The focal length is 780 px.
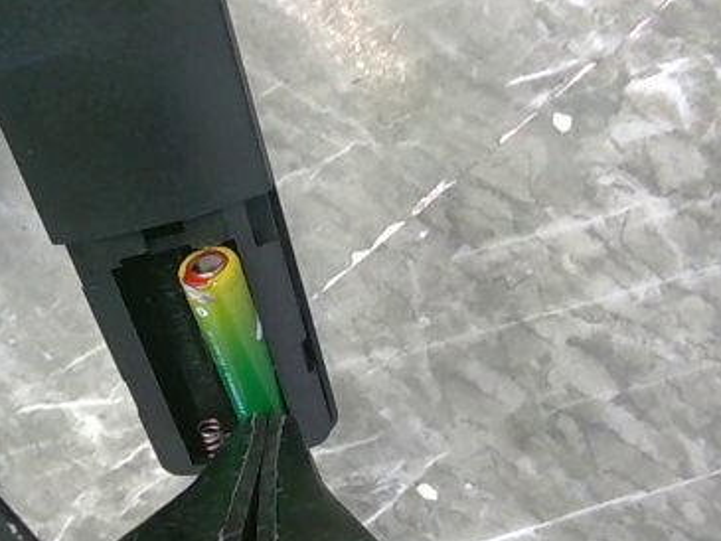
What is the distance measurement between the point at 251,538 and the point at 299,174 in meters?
0.208

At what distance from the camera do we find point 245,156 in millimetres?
119

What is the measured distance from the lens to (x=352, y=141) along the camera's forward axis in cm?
28.3

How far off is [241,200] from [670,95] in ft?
0.691

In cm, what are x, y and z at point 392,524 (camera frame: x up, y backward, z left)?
(-9.7, -29.2, -1.2)

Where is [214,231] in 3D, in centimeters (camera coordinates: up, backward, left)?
(0.6, -12.3, 2.3)

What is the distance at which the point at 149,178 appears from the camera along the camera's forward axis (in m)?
0.115

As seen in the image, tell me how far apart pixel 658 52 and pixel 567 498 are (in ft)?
0.531

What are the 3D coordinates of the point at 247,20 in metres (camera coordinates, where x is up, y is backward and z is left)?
(0.088, -0.280, 0.040)

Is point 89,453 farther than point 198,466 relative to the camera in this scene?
Yes

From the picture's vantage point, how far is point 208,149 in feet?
0.378

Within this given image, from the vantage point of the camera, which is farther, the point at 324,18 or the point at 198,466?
the point at 324,18

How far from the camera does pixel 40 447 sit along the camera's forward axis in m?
0.291

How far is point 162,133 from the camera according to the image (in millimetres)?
113

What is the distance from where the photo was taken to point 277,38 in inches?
11.05

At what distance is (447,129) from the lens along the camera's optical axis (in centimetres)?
28.3

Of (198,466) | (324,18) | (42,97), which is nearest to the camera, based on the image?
(42,97)

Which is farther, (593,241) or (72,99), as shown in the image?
(593,241)

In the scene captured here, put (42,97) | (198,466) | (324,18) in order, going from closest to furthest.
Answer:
(42,97) < (198,466) < (324,18)

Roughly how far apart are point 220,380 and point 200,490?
4.1cm

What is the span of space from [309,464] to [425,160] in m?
0.187

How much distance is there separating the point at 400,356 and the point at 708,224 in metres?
0.117

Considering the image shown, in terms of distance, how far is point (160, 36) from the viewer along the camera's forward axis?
0.109 m
